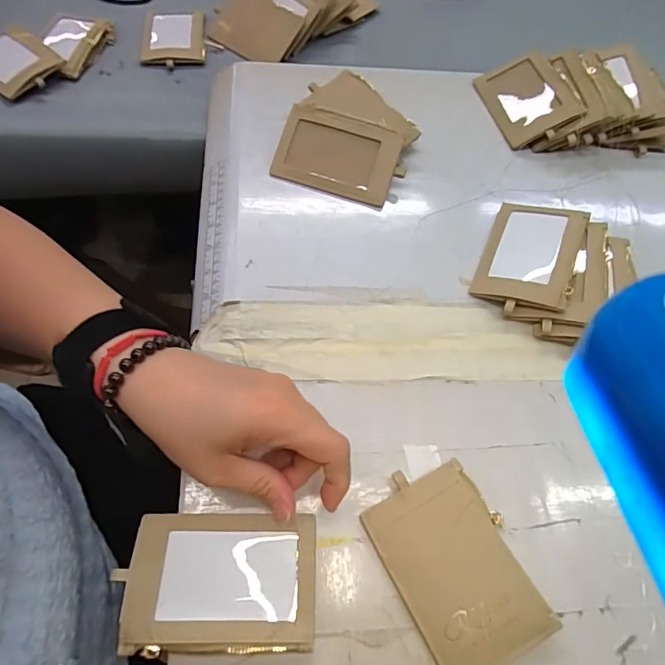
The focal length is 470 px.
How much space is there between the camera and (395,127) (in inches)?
17.52

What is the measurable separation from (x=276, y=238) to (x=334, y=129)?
0.406 ft

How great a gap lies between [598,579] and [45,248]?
41.9 centimetres

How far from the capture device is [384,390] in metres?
0.353

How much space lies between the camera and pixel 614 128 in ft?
1.587

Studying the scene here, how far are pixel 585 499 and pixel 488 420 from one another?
0.079 m

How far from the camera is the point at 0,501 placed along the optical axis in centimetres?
24.6

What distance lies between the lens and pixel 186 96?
527 millimetres

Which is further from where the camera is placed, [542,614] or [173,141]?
[173,141]

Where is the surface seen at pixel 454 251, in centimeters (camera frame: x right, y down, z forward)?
(10.9, -7.2, 42.1)

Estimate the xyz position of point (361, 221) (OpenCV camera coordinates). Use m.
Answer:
(0.026, -0.100, 0.426)

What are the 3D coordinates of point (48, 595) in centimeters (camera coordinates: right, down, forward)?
(-17.0, 15.8, 28.3)

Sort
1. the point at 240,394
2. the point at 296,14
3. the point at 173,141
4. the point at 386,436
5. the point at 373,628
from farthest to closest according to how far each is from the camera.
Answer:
the point at 296,14, the point at 173,141, the point at 386,436, the point at 373,628, the point at 240,394

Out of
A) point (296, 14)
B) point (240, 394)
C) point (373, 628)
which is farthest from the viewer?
point (296, 14)

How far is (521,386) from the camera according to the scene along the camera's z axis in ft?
1.185

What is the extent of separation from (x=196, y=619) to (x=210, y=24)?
63.8 cm

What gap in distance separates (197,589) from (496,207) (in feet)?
1.304

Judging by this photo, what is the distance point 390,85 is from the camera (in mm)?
526

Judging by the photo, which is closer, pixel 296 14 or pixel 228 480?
pixel 228 480

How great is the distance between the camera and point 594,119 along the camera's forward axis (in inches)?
18.46

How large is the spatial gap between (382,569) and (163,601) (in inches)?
5.19

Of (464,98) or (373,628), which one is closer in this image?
(373,628)

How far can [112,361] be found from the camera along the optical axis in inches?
10.05
